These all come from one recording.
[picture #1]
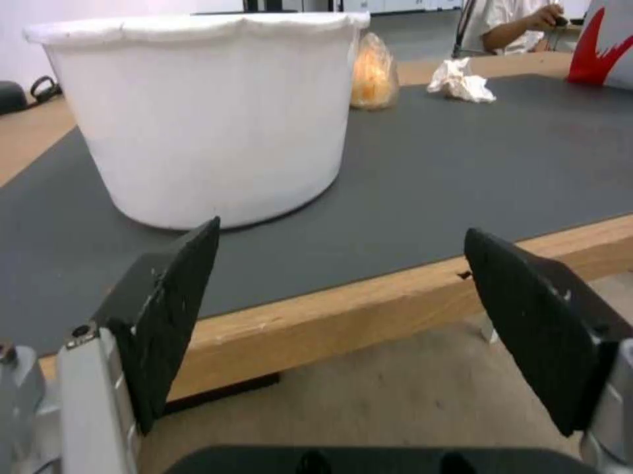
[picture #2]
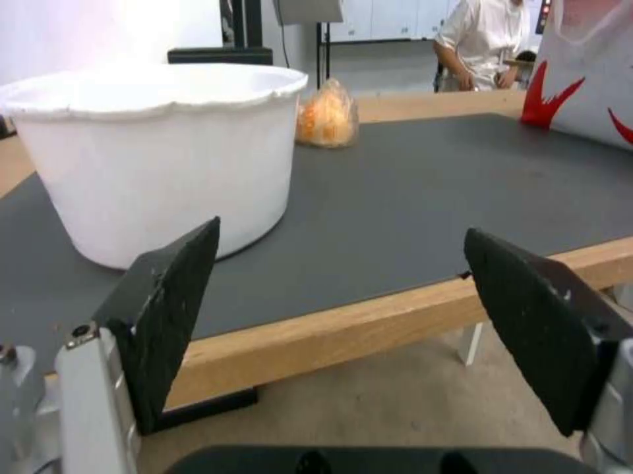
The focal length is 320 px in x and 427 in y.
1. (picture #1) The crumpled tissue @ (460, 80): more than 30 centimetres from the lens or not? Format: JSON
{"answer": true}
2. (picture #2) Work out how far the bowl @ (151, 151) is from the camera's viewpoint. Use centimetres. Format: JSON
{"answer_cm": 18.5}
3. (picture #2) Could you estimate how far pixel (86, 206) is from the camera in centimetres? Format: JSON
{"answer_cm": 20.3}
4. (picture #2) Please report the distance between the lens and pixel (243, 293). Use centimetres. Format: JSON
{"answer_cm": 21.6}
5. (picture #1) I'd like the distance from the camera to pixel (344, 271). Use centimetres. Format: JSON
{"answer_cm": 17.6}
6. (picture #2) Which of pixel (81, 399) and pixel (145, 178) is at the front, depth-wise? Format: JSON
{"answer": "pixel (81, 399)"}
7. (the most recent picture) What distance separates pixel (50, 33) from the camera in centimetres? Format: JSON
{"answer_cm": 64.4}
